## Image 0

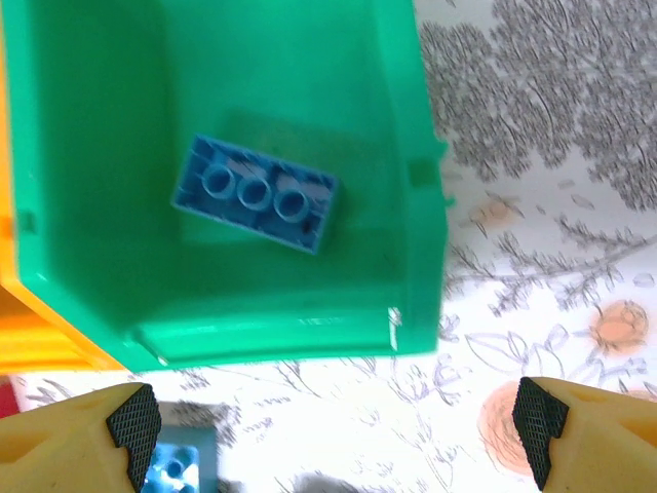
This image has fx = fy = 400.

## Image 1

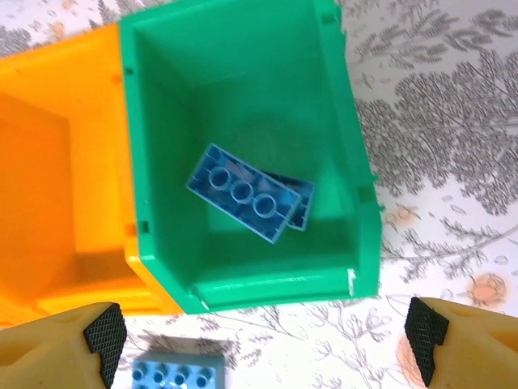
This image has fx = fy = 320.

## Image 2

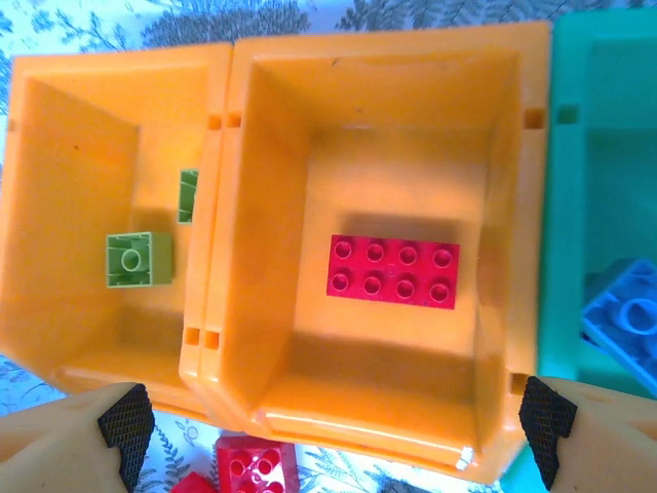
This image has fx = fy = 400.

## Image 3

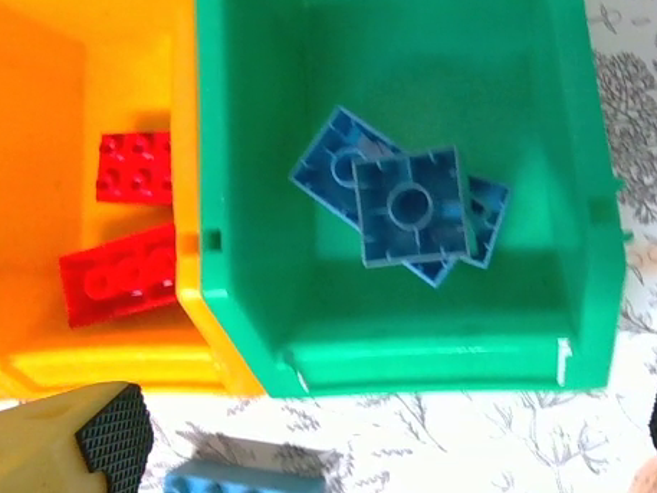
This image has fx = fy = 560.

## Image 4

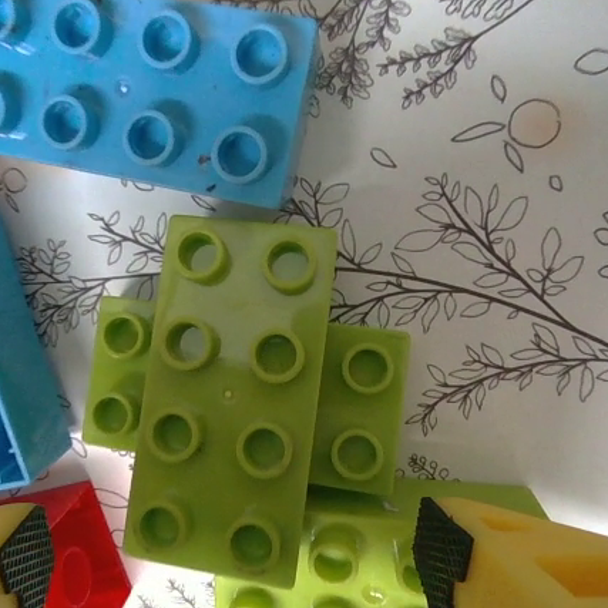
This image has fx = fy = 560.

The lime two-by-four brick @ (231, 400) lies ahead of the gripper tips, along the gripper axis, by 1.3 centimeters.
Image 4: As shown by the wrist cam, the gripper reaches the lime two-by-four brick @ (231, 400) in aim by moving up.
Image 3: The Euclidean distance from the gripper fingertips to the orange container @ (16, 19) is 25.0 centimeters.
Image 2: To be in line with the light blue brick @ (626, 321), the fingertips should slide 10.8 centimeters right.
